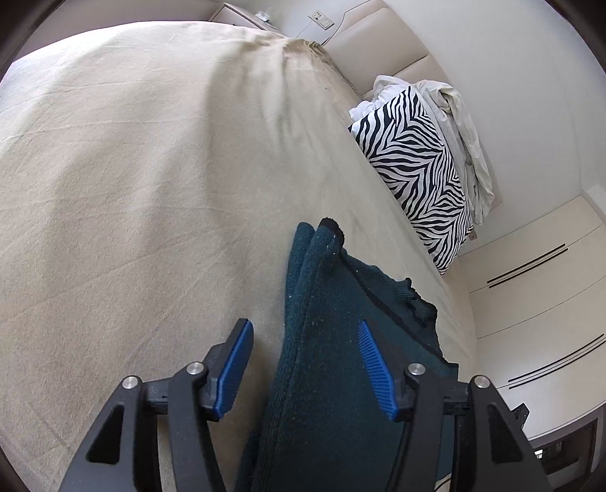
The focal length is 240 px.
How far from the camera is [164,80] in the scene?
0.468 feet

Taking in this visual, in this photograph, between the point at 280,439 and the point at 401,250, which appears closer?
the point at 280,439

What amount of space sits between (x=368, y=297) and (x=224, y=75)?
0.295 metres

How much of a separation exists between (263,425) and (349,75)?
1619 millimetres

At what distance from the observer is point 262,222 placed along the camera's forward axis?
174mm

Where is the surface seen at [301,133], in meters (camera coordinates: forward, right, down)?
(0.303, -0.002, -0.157)

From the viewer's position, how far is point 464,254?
212.5 cm

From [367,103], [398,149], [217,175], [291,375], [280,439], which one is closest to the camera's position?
[280,439]

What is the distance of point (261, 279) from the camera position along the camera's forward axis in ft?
0.492

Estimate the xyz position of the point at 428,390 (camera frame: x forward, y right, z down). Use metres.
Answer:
(0.059, 0.041, 0.047)

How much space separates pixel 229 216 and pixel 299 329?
8.6cm

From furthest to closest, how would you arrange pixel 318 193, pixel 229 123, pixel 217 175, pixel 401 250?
1. pixel 401 250
2. pixel 318 193
3. pixel 229 123
4. pixel 217 175

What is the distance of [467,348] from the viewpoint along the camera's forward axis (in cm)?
64.6

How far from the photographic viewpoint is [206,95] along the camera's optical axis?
0.170 metres

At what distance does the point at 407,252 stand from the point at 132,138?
48.2 centimetres

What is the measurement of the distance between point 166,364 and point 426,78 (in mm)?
1706

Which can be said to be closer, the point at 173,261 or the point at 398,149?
the point at 173,261

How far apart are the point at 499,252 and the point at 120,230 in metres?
2.682

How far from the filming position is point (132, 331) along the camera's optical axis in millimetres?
78

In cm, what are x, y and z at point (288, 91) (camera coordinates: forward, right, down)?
(34.6, -2.5, -27.0)

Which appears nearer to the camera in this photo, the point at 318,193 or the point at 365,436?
the point at 365,436

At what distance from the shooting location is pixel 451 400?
0.056m

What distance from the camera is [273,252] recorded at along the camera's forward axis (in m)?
0.170
